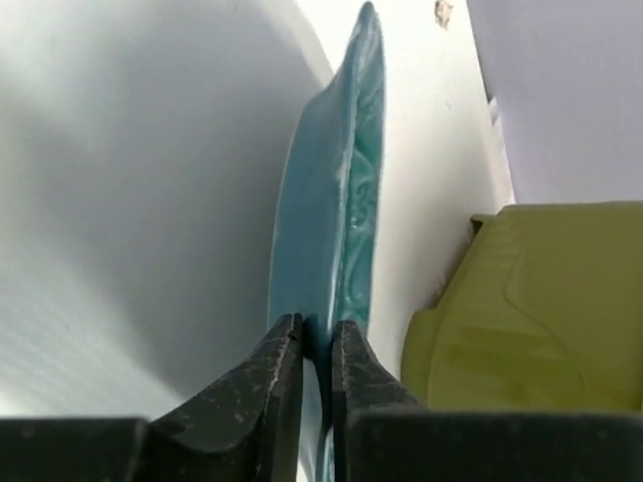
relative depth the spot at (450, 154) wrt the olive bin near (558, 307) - 8.6 centimeters
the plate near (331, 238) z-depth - 14.0 centimeters
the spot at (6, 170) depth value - 16.1 centimeters
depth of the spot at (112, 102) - 18.9 centimeters
